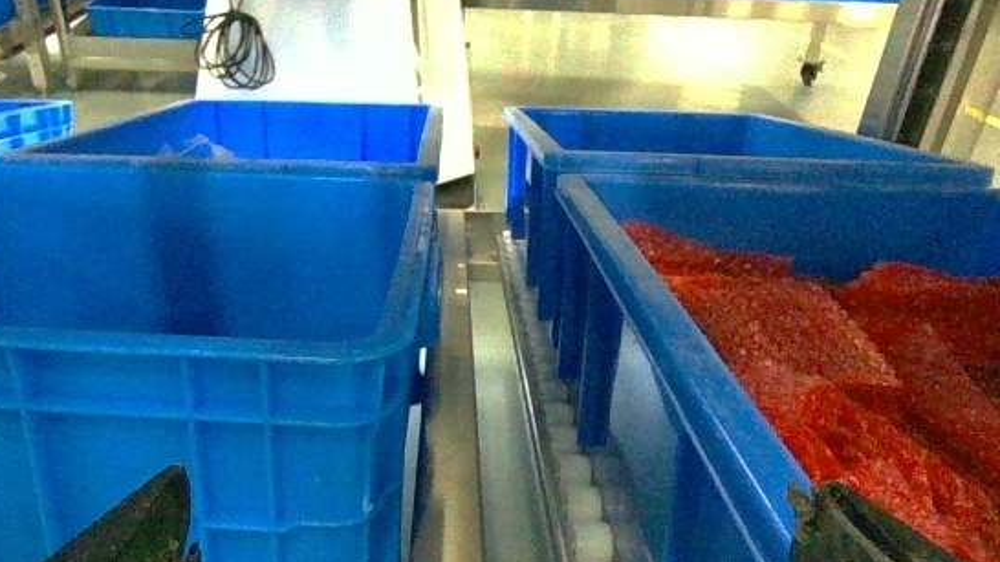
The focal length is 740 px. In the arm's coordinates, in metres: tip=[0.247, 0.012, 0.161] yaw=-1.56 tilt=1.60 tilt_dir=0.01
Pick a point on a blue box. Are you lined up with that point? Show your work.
Blue box: pixel (8, 423)
Going straight down, the gripper lands: below the picture
Offset right in the picture ≈ -0.169 m
Offset up in the picture ≈ 0.143 m
Picture right, in the arm's axes = (cos(yaw), sin(yaw)) = (cos(-1.56), sin(-1.56)) = (0.011, -1.000)
Picture up, in the arm's axes = (-sin(yaw), cos(yaw)) = (1.000, 0.011)
Move = offset right × picture right + offset up × picture up = -0.169 × (0.011, -1.000) + 0.143 × (1.000, 0.011) = (0.141, 0.171) m
New position = tip + move = (0.247, 0.012) + (0.141, 0.171) = (0.388, 0.183) m
Length of the move = √(0.141² + 0.171²) = 0.222 m
Lined up (within 0.02 m)? 0.222 ≥ 0.02, so no
